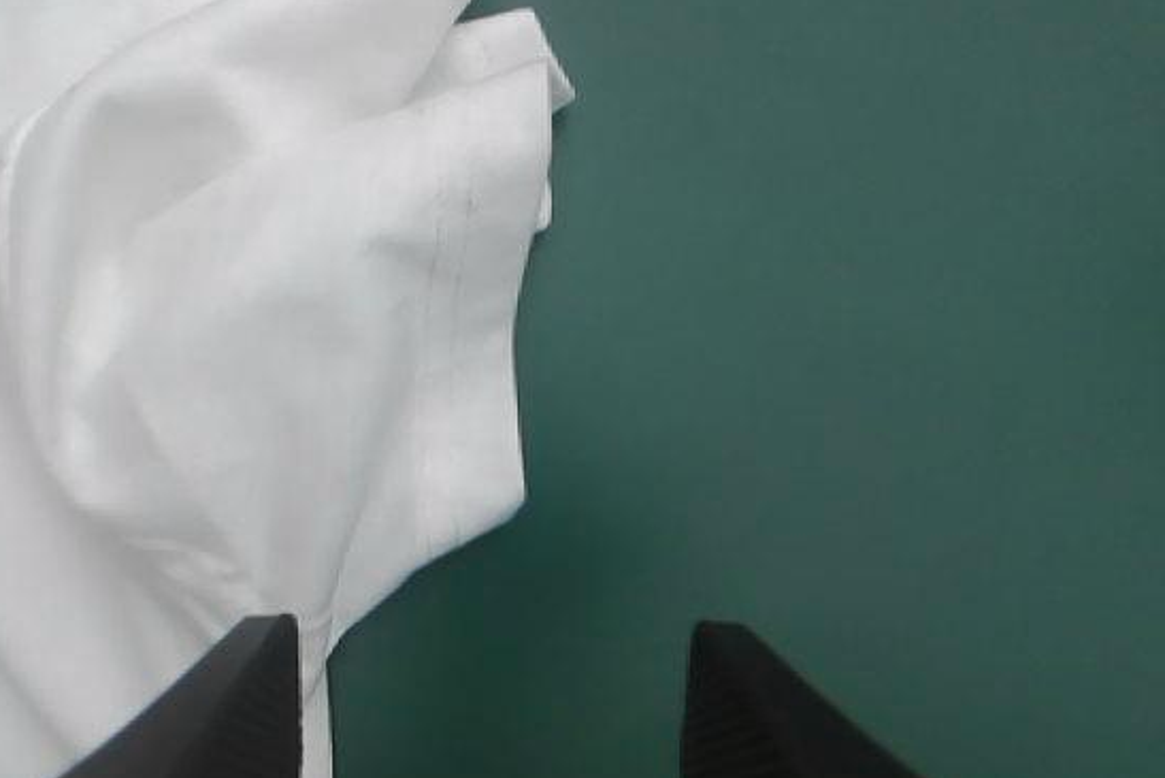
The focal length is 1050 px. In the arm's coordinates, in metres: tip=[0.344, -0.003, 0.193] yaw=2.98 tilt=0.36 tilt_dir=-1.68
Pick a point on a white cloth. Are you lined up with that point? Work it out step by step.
White cloth: at (169, 231)
Spot straight below the gripper: (495, 556)
Gap right in the image ≈ -0.073 m
Gap up in the image ≈ 0.070 m
Image right, in the arm's axes = (cos(yaw), sin(yaw)) = (cos(2.98), sin(2.98)) = (-0.987, 0.161)
Image up, in the arm's axes = (-sin(yaw), cos(yaw)) = (-0.161, -0.987)
Move = gap right × image right + gap up × image up = -0.073 × (-0.987, 0.161) + 0.070 × (-0.161, -0.987) = (0.061, -0.081) m
New position = tip + move = (0.344, -0.003) + (0.061, -0.081) = (0.405, -0.084) m
Length of the move = √(0.061² + (-0.081)²) = 0.101 m
Lined up (within 0.02 m)? 0.101 ≥ 0.02, so no
